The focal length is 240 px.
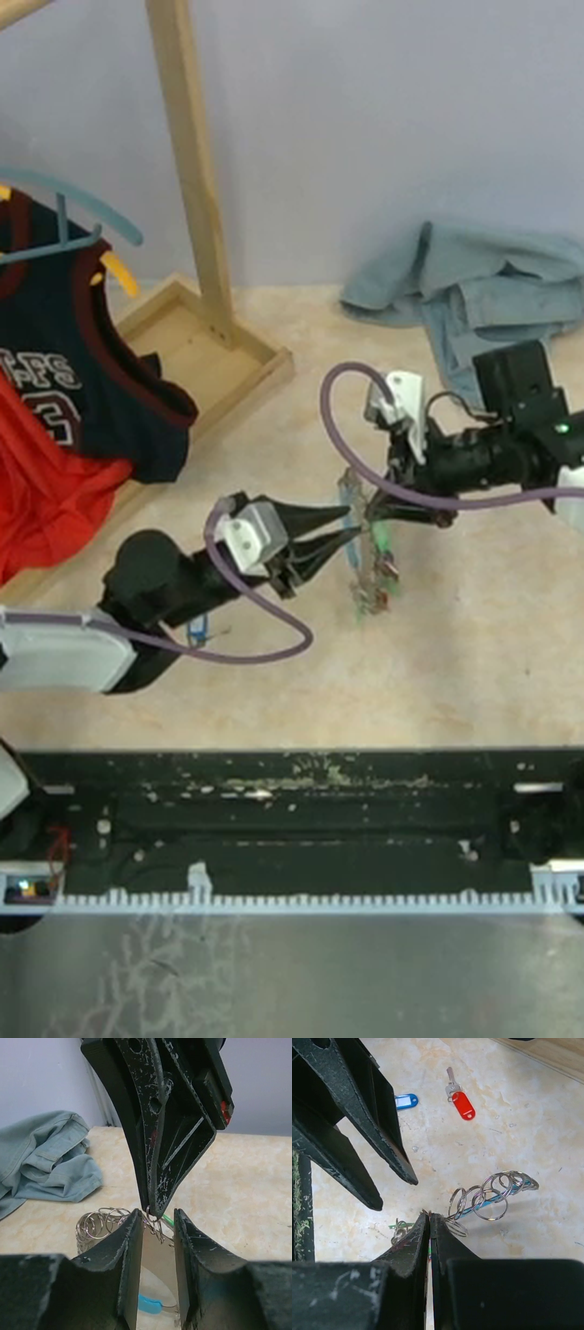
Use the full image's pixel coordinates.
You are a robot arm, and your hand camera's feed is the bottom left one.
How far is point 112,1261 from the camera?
71mm

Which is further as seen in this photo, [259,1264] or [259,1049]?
[259,1049]

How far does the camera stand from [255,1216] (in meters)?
0.381

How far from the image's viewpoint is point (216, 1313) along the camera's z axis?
0.177ft

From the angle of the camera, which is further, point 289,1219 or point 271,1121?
point 271,1121

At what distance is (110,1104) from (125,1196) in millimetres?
463

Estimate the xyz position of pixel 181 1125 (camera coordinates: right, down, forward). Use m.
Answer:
(0.026, -0.042, 0.168)

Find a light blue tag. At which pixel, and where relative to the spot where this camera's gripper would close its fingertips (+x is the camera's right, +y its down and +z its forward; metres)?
(149, 1303), offset (-0.004, 0.125, 0.137)

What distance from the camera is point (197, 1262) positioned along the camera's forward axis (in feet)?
0.223

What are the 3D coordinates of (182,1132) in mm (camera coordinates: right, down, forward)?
(26, -36, 166)

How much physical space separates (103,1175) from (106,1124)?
0.365m

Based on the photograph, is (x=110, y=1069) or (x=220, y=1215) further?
(x=220, y=1215)

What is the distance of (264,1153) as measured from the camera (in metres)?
0.510

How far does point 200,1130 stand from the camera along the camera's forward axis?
0.180 metres

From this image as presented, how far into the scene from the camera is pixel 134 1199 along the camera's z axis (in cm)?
47.9

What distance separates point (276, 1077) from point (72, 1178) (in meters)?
0.527

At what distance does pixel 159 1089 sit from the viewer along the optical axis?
13.1 centimetres

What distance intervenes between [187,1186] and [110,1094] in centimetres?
34.8
